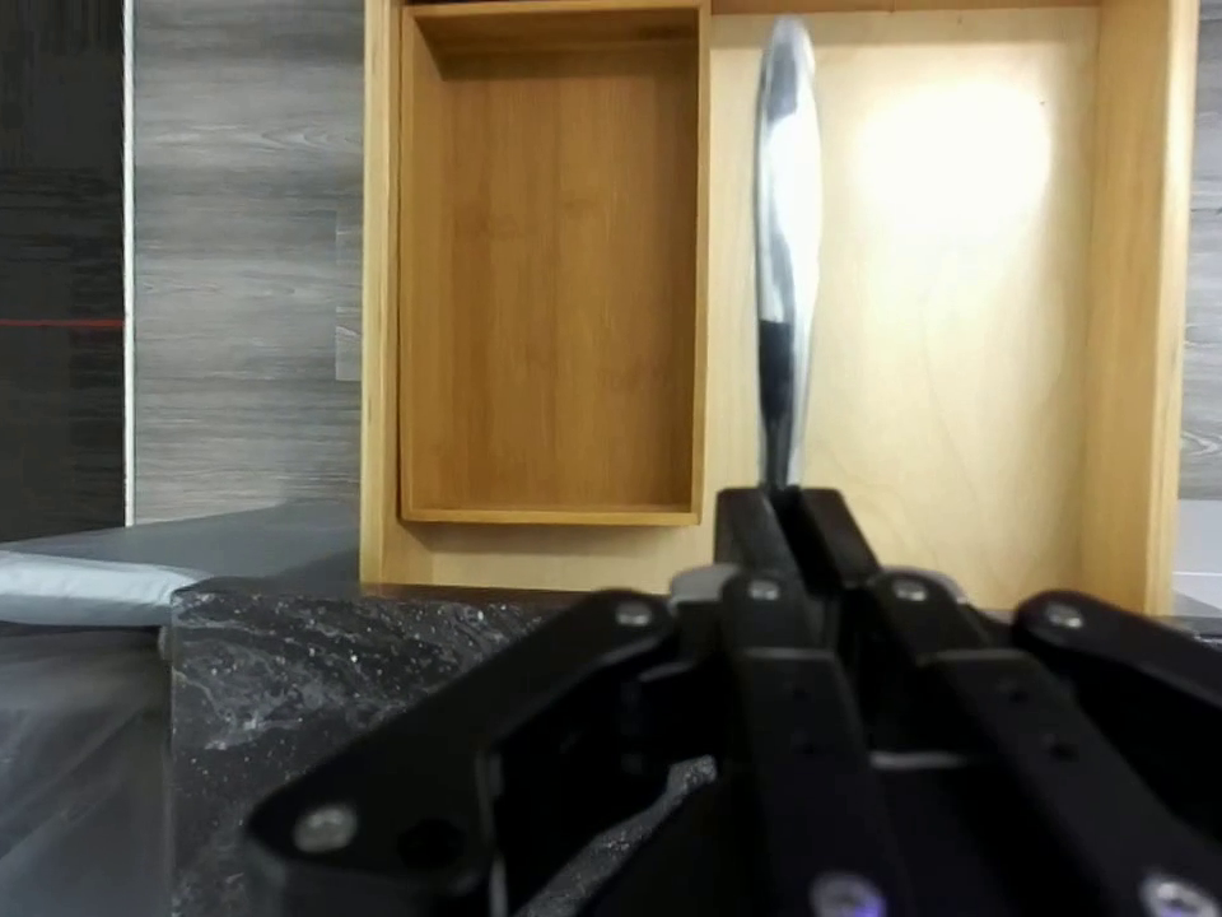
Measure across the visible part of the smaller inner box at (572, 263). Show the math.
Real span ≈ 15.9 cm
Endpoints: (399, 263), (700, 263)
Span in pixels = 700 − 399 = 301 px
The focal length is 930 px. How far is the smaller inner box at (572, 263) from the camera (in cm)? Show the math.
Distance = focal length × real span / span in pixels = 930 × 15.9 / 301 = 49.1 cm
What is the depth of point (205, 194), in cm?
129.6
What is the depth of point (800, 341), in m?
0.172
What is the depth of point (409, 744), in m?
0.096
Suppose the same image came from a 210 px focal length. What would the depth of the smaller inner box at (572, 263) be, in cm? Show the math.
Distance = focal length × real span / span in pixels = 210 × 15.9 / 301 = 11.1 cm
